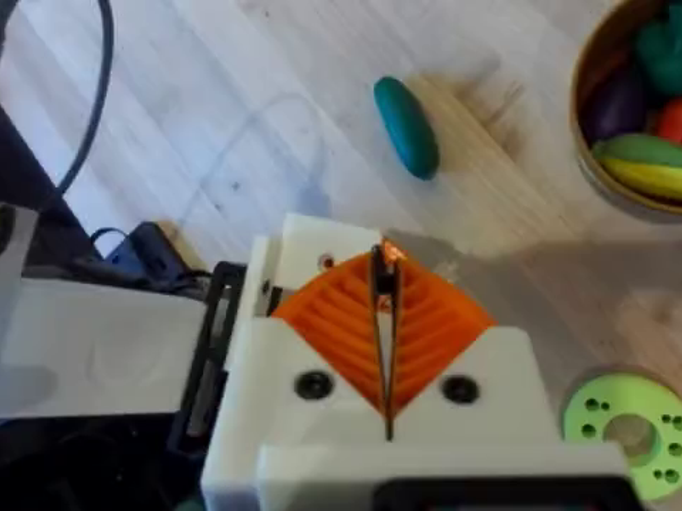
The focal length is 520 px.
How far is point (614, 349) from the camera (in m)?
0.390
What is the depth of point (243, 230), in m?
0.476
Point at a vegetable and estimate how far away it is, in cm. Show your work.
Pixel: (407, 127)
Edges: (385, 75), (429, 177)
Size in the image = sqrt((429 - 385)**2 + (177 - 75)**2) = 111 px
True size ~ 9.0 cm
Distance from the camera = focal length * true size / size in the image = 520 * 9.0 / 111 = 42.2 cm
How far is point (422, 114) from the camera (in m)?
0.413
